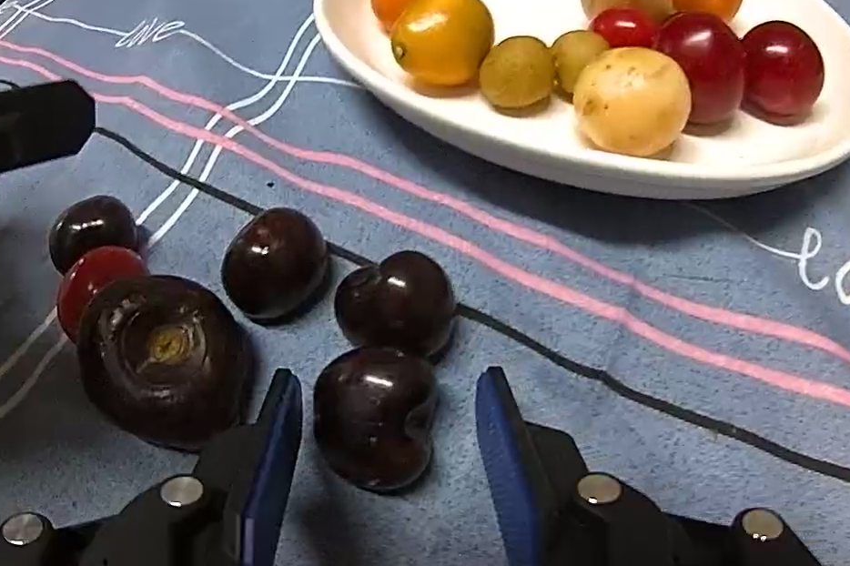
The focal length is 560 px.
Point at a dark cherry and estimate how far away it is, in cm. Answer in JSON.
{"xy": [376, 419], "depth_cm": 11.3}
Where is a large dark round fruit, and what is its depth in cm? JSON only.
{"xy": [165, 361], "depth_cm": 12.9}
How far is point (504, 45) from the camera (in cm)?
18.7
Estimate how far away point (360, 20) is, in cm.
23.0
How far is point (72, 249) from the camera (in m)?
0.163
